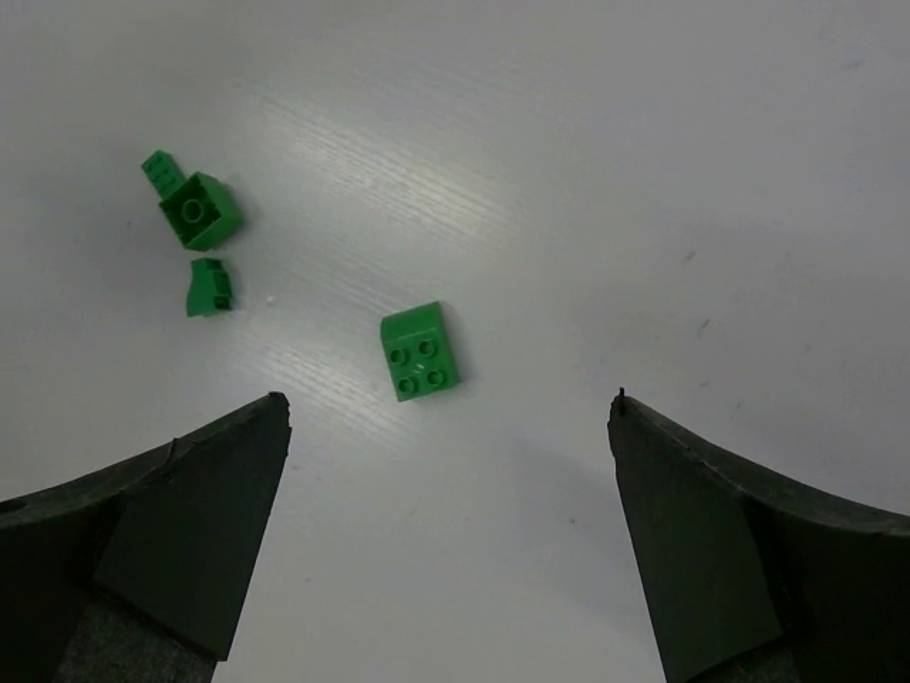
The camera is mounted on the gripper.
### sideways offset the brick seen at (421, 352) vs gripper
19 millimetres to the left.

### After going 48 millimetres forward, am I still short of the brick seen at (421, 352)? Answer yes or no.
Yes.

